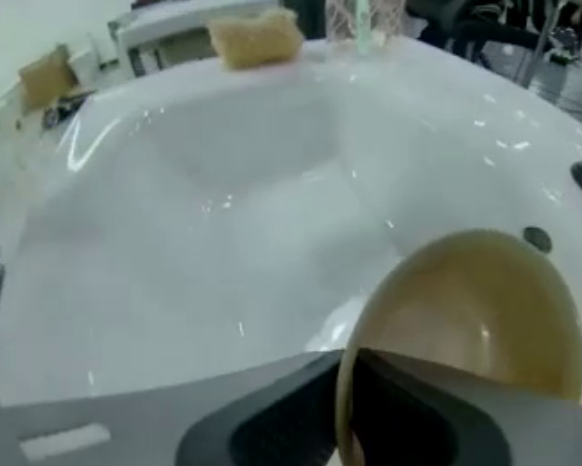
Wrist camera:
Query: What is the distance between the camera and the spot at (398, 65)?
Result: Its depth is about 22.6 cm.
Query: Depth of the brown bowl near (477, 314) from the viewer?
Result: Estimated at 11.3 cm.
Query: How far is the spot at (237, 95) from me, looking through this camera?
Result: Roughly 24.0 cm from the viewpoint.
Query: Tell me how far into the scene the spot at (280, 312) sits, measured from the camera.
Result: I'd say 20.5 cm.
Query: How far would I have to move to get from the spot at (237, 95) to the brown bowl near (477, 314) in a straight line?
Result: Roughly 25.7 cm.
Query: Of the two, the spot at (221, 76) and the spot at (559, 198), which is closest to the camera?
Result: The spot at (559, 198) is nearer.
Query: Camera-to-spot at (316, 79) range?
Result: 23.6 cm or so.
